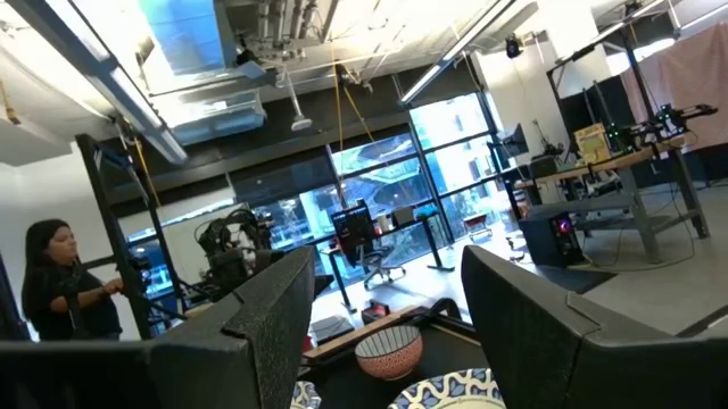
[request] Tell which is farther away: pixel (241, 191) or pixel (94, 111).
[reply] pixel (241, 191)
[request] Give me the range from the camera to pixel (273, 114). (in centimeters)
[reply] about 454 cm
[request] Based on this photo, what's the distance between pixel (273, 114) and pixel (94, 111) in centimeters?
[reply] about 182 cm
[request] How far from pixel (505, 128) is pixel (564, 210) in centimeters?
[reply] about 190 cm
